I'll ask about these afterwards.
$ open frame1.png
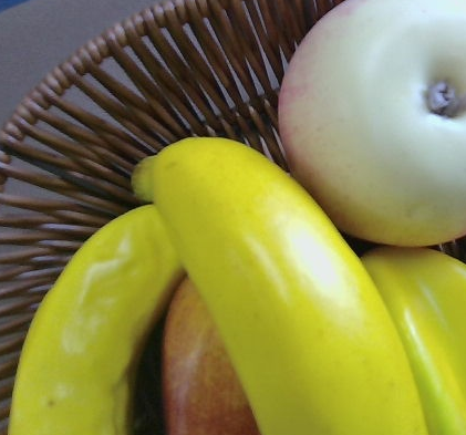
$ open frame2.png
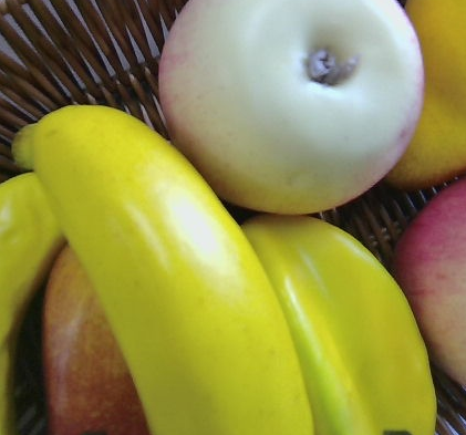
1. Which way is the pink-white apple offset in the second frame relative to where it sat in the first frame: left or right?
left
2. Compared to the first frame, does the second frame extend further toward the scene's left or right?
right
